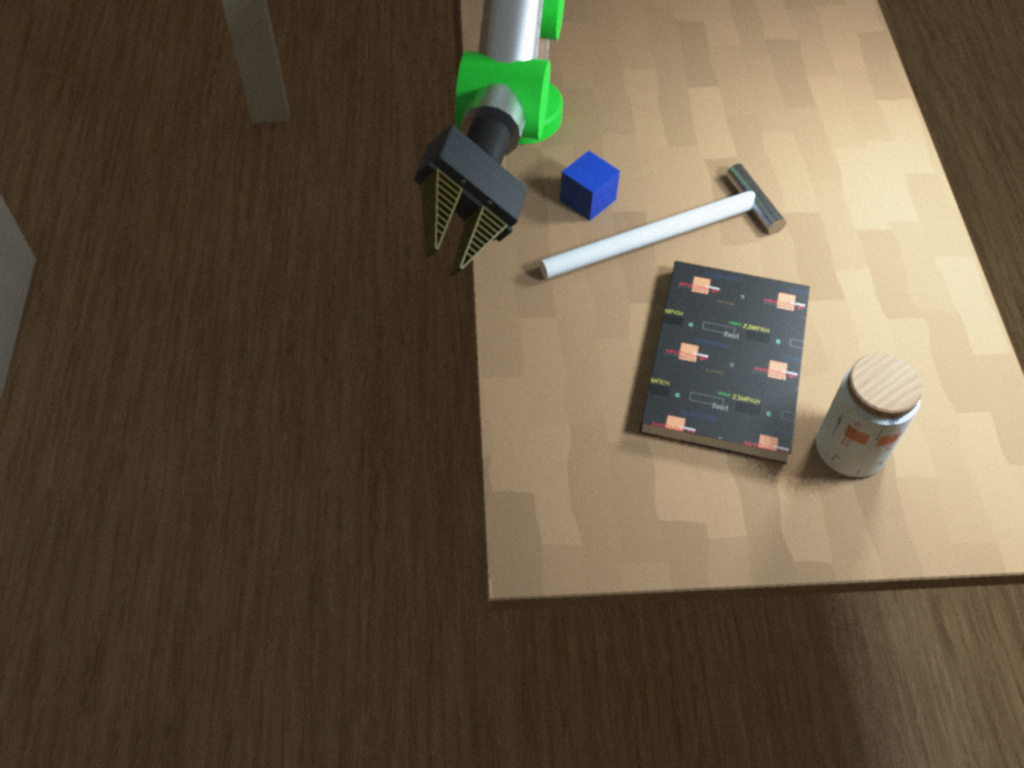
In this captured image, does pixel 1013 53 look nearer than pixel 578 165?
No

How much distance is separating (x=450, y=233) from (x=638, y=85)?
94.3 cm

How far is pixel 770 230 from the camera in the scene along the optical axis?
1.400 metres

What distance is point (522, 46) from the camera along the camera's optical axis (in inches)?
45.64

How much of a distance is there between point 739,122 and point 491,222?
62.0 cm

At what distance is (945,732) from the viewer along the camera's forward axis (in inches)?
72.10

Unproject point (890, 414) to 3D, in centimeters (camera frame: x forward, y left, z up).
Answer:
(109.9, -38.7, -3.1)

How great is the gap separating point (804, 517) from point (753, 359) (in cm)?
20.1

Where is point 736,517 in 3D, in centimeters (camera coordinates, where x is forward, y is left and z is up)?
(117.8, -24.6, -14.7)

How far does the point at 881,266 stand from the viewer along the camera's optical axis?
1.382 metres

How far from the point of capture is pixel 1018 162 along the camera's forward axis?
2.598 metres

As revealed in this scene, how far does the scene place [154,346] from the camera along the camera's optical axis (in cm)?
226.3

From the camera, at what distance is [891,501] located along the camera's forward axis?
1192mm

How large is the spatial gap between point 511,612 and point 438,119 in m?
1.298

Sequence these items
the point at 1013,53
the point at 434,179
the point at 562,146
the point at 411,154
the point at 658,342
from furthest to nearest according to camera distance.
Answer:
the point at 1013,53
the point at 411,154
the point at 562,146
the point at 658,342
the point at 434,179

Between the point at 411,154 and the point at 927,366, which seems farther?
the point at 411,154

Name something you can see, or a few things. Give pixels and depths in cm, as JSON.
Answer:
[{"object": "block", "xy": [589, 185], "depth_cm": 138.1}, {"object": "jar", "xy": [869, 414], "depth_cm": 111.1}]

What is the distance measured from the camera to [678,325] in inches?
51.03
